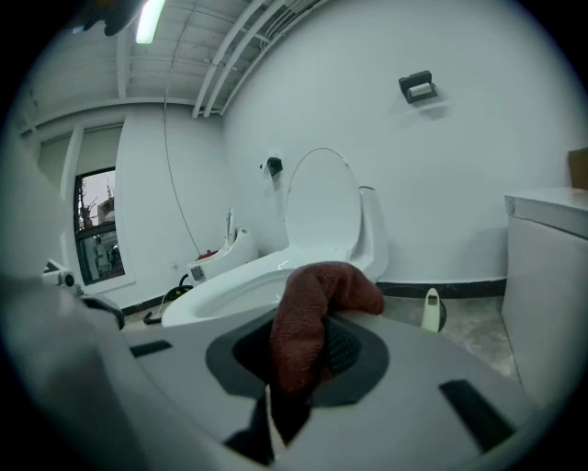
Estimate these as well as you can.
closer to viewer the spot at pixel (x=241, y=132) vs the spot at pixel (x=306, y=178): the spot at pixel (x=306, y=178)
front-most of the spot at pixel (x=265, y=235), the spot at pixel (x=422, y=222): the spot at pixel (x=422, y=222)
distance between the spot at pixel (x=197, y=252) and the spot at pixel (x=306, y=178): 1.7 m
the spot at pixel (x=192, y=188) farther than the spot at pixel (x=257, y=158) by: 0.2 m
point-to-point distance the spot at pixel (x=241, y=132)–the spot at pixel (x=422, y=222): 2.0 m
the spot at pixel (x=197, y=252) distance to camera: 1.5 m
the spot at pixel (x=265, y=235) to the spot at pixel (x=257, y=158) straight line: 0.8 m
